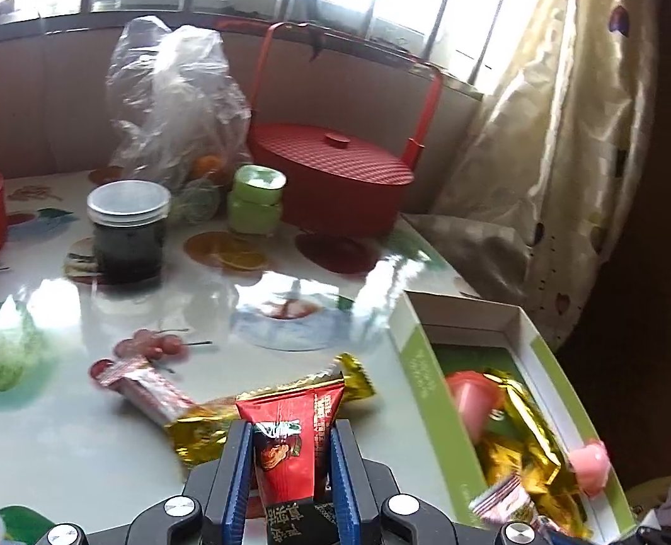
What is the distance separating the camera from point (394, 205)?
0.467 meters

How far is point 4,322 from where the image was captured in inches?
8.18

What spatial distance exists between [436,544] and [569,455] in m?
0.251

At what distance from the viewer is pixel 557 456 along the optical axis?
0.707ft

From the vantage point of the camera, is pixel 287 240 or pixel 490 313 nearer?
pixel 490 313

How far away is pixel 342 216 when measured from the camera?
433 millimetres

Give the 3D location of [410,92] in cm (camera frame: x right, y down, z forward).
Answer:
(14.3, -33.0, 64.7)

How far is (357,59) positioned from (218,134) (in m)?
0.321

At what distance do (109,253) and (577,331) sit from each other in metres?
0.957

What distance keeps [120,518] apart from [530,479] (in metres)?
0.265

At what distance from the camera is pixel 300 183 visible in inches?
16.14

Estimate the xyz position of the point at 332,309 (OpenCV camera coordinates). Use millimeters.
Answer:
(-2, 32, 332)

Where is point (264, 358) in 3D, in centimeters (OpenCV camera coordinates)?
(-4.9, 6.0, 26.3)

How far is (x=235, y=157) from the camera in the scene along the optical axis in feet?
1.296

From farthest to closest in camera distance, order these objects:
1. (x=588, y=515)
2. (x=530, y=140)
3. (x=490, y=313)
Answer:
(x=530, y=140) > (x=490, y=313) > (x=588, y=515)

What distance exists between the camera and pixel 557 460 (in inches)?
8.38

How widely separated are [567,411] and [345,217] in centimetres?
30.4

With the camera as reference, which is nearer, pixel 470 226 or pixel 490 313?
pixel 490 313

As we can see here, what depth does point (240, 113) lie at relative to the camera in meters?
0.382

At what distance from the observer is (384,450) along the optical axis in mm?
229

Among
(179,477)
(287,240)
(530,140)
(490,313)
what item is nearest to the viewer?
(179,477)

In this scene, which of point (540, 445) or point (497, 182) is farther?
point (497, 182)

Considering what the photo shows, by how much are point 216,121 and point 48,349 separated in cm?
27.6
